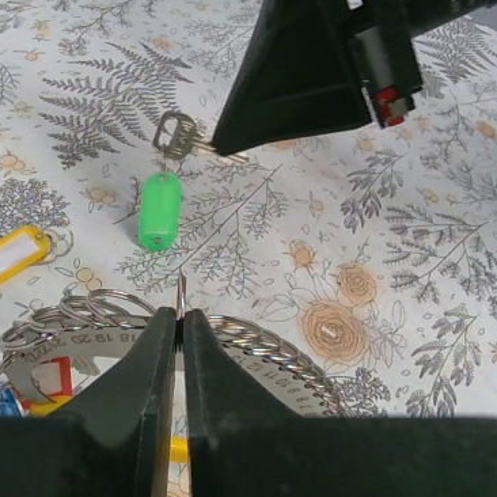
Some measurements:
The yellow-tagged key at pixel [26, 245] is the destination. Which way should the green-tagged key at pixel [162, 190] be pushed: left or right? left
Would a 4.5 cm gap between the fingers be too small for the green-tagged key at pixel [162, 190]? nope
